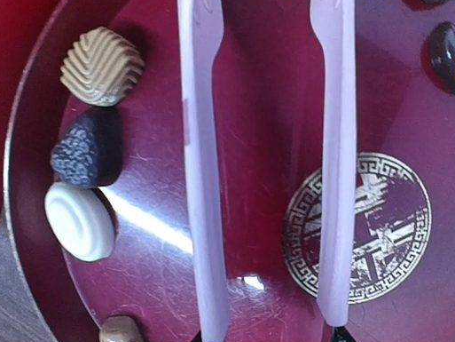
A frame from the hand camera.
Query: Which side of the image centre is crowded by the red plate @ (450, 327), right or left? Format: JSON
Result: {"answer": "right"}
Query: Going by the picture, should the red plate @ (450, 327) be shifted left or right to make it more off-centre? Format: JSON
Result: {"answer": "right"}
